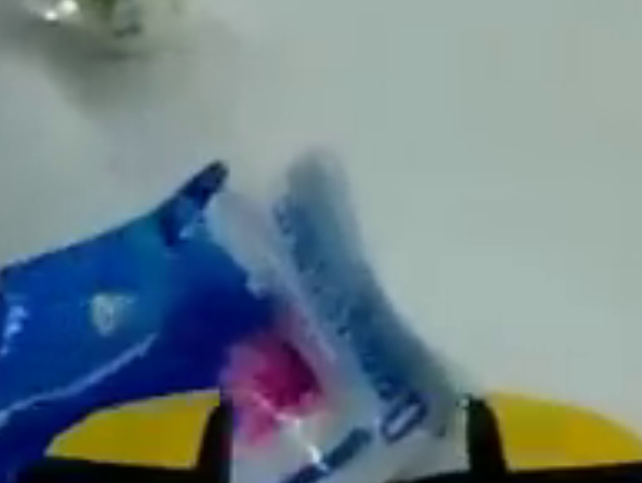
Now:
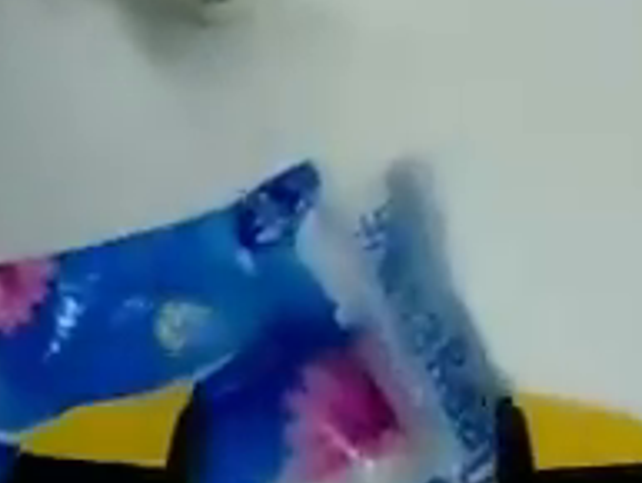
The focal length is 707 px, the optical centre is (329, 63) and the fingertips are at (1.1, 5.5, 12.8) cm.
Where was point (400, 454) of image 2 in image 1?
[324, 411]
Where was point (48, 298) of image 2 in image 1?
out of view
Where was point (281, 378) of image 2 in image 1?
[213, 358]
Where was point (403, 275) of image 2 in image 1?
[314, 254]
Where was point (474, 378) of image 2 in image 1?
[381, 333]
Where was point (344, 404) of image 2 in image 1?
[269, 373]
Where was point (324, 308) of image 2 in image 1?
[236, 279]
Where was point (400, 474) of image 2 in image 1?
[325, 430]
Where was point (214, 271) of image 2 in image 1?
[141, 267]
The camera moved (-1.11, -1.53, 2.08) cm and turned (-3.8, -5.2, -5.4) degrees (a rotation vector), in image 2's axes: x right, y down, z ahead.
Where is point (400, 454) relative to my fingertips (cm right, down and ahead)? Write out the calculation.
In image 1: (324, 411)
Lens distortion: too large to triangulate
Depth ≈ 14.8 cm
Right of the camera ≈ 1.7 cm
Down from the camera ≈ 9.2 cm
From the fingertips = (right, down, depth) − fingertips = (1.7, 9.2, 14.8) − (1.1, 5.5, 12.8) = (0.6, 3.7, 2.0) cm
Is that point where the fingertips would close? no
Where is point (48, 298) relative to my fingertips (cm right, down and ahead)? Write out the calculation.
In image 1: out of view, so can't triangulate
Depth ≈ 19.5 cm
Right of the camera ≈ -8.6 cm
Down from the camera ≈ 7.2 cm
From the fingertips = (right, down, depth) − fingertips = (-8.6, 7.2, 19.5) − (1.1, 5.5, 12.8) = (-9.7, 1.7, 6.7) cm
Is that point where the fingertips would close? no
